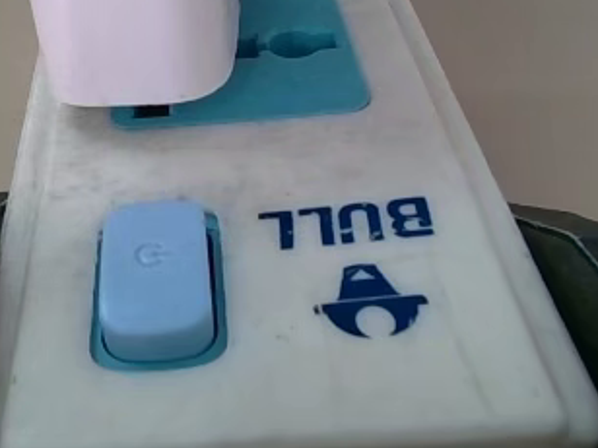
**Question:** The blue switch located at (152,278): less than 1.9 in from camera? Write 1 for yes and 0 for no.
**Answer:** 0

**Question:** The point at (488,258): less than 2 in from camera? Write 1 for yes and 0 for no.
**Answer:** 0

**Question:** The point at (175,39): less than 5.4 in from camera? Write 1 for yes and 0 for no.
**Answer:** 1

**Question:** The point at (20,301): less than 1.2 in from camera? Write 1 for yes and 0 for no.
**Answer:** 0

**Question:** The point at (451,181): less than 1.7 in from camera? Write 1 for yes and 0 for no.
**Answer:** 0

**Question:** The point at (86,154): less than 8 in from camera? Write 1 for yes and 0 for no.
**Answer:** 1

